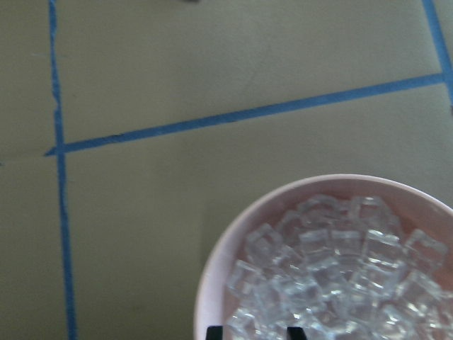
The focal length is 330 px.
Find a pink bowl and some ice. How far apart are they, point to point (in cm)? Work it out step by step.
Pink bowl: pixel (419, 210), depth ≈ 22.1 cm
Ice: pixel (427, 253), depth ≈ 23.8 cm
Gap in the image plane ≈ 3.6 cm
Depth gap = 23.8 - 22.1 = 1.7 cm
Distance = √(gap in the image plane² + depth gap²) = √(3.6² + 1.7²) = 4.0 cm
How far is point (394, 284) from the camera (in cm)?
24.4
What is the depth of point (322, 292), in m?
0.252
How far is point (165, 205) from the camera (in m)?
0.333
